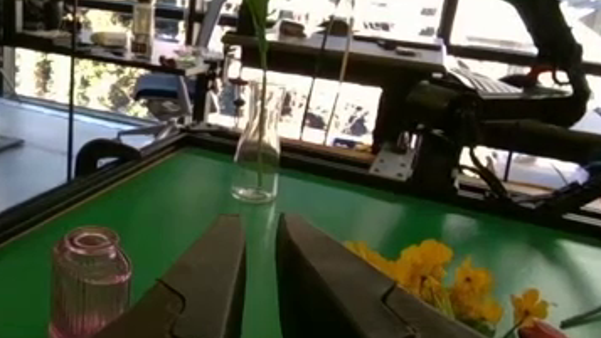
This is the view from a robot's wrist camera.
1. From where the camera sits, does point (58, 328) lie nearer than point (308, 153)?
yes
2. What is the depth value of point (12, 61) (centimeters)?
366.5
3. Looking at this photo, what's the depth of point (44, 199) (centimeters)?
52.8
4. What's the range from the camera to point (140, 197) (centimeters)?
61.0
